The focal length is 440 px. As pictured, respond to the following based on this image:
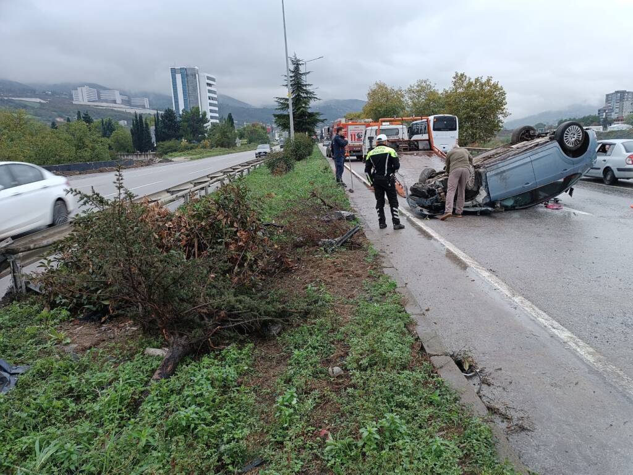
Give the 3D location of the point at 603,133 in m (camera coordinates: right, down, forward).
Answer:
(13.78, -4.97, 21.14)

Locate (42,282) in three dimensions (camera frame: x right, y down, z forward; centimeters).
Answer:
(-328, 54, 527)

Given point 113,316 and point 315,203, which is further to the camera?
point 315,203

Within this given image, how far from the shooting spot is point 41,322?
189 inches

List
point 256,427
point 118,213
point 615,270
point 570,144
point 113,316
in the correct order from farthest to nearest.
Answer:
point 570,144
point 615,270
point 113,316
point 118,213
point 256,427

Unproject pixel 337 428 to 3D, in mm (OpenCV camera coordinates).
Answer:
(136, 1255, 2900)

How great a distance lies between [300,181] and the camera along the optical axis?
16.8m

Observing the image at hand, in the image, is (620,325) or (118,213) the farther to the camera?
(620,325)

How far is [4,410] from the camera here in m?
3.11

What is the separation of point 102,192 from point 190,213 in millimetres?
15170

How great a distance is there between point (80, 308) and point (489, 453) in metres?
4.66

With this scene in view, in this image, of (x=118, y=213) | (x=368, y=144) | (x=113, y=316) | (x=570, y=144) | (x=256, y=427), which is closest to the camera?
(x=256, y=427)

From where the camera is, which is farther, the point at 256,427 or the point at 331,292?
the point at 331,292

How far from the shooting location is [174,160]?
63.8 m

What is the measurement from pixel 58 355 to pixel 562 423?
4089mm

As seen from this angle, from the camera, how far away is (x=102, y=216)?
3.88m

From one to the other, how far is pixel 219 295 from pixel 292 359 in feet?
3.32

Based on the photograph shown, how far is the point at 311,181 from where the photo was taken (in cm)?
1566

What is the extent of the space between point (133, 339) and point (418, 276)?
3.79m

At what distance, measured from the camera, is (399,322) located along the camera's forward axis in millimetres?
4355

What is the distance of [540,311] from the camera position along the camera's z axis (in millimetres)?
4867

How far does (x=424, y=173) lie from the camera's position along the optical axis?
39.0 feet

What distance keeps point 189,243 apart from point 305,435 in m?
3.39
